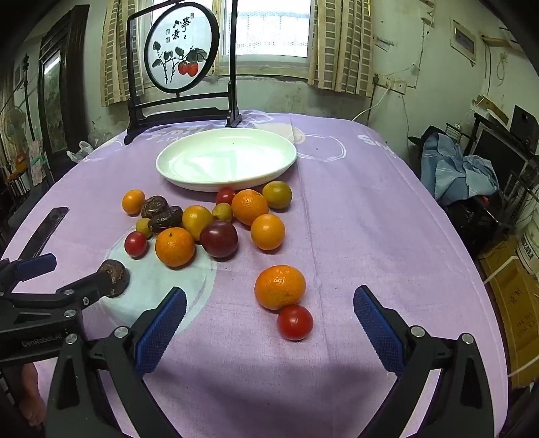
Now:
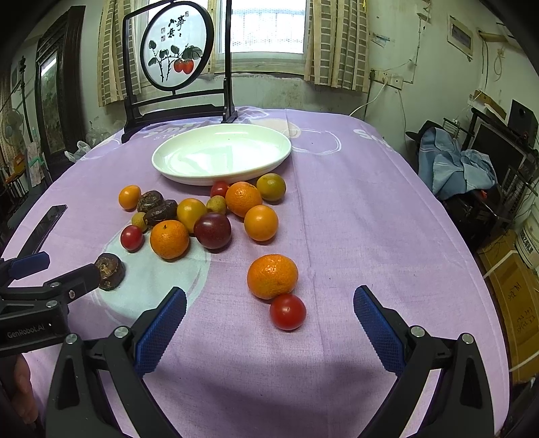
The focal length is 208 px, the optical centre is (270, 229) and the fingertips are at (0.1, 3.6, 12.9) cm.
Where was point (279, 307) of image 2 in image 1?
[287, 318]
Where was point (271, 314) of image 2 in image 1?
[278, 324]
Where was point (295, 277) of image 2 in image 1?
[303, 288]
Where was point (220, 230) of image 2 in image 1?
[227, 239]
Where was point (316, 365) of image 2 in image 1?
[322, 373]
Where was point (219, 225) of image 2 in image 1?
[226, 234]
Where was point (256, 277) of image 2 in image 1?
[264, 288]
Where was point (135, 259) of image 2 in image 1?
[139, 266]
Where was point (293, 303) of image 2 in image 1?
[301, 314]
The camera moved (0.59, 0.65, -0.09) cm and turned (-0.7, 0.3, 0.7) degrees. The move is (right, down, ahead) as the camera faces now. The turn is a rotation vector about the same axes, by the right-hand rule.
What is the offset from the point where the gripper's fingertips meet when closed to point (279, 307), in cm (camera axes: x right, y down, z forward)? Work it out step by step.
In image 1: (287, 318)
Lens distortion: small
Corrected for the turn = (287, 318) rotated by (0.7, -0.3, -0.7) degrees = (287, 315)
Disparity in x = 287 − 279 = 8 px, too small to triangulate
Depth ≈ 15.1 cm
Right of the camera ≈ 0.7 cm
Down from the camera ≈ 6.0 cm
Offset = (right, down, depth) − fingertips = (0.7, 6.0, 15.1) − (0.1, 3.6, 12.9) = (0.6, 2.4, 2.2) cm
Between the fingers? no
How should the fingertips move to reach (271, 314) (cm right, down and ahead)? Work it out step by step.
In image 1: (278, 324)
Lens distortion: small
Corrected for the turn = (278, 324) rotated by (0.7, -0.3, -0.7) degrees = (278, 321)
Disparity in x = 278 − 271 = 7 px, too small to triangulate
Depth ≈ 15.6 cm
Right of the camera ≈ 0.0 cm
Down from the camera ≈ 6.7 cm
Offset = (right, down, depth) − fingertips = (0.0, 6.7, 15.6) − (0.1, 3.6, 12.9) = (-0.1, 3.1, 2.7) cm
Between the fingers? no
